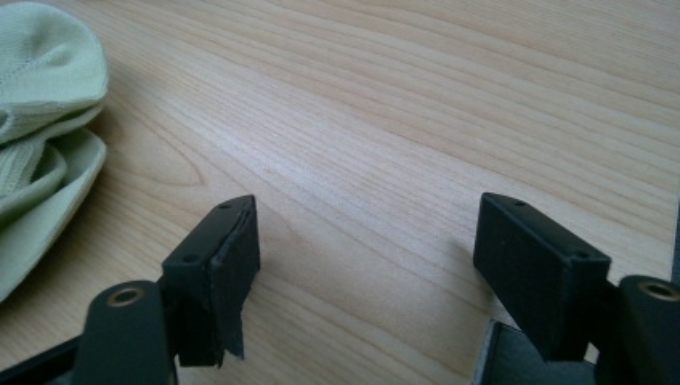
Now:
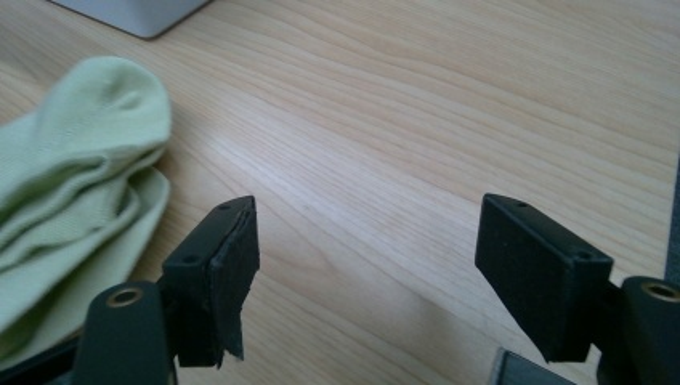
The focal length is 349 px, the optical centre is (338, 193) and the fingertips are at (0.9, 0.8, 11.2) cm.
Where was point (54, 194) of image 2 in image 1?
out of view
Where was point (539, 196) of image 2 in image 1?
[533, 149]
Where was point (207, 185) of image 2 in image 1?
[156, 151]
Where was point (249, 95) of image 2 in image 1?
[206, 52]
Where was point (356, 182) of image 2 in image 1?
[326, 141]
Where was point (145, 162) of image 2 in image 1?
[73, 123]
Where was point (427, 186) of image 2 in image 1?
[406, 143]
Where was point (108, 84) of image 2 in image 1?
[28, 35]
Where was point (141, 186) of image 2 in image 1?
[72, 152]
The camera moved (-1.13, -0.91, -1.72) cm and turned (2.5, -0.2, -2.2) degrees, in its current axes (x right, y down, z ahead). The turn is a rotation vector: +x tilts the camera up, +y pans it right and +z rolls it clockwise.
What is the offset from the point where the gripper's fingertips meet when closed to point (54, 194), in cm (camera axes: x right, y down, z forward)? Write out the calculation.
In image 1: out of view, so can't triangulate
Depth ≈ 11.5 cm
Right of the camera = (x - centre x) · depth / focal length = (54 - 338) · 11.5 / 349 = -9.4 cm
Down from the camera = (y - centre y) · depth / focal length = (194 - 193) · 11.5 / 349 = 0.0 cm
From the fingertips = (right, down, depth) - fingertips = (-9.4, 0.0, 11.5) - (0.9, 0.8, 11.2) = (-10.3, -0.8, 0.3) cm
Between the fingers? no
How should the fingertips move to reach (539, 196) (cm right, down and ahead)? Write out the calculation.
In image 1: (533, 149)
Lens distortion: small
Corrected for the turn = (533, 149) rotated by (-2.5, 0.2, 2.2) degrees = (535, 172)
Parallax in y = 172 - 196 = -24 px
Pixels from centre = 172 - 193 = -21 px
Depth = (focal length · move down - pixels from centre · move ahead) / parallax = (349 · (-0.91) - (-21) · (-1.72)) / (-24) = (-317.59 - 36.12) / (-24) = -353.71 / (-24) = 14.7 cm
Right of the camera = (x - centre x) · depth / focal length = (539 - 338) · 14.7 / 349 = 8.5 cm
Down from the camera = (y - centre y) · depth / focal length = (196 - 193) · 14.7 / 349 = 0.1 cm
From the fingertips = (right, down, depth) - fingertips = (8.5, 0.1, 14.7) - (0.9, 0.8, 11.2) = (7.6, -0.7, 3.5) cm
Between the fingers? no
